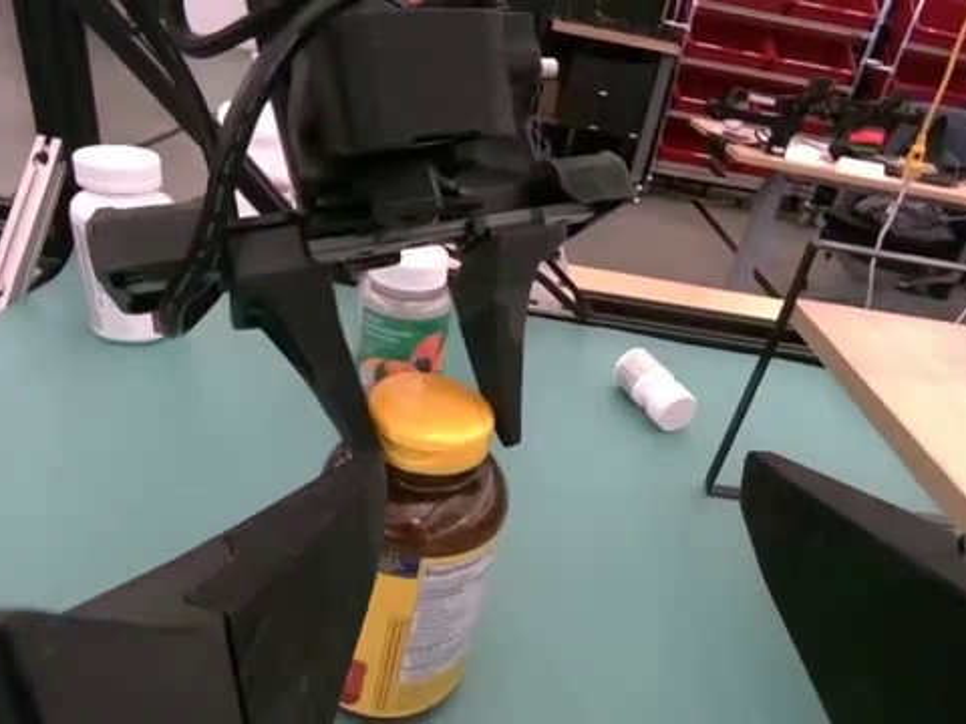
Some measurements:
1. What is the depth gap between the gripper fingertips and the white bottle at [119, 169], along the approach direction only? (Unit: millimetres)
346
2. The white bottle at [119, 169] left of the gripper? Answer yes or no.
yes
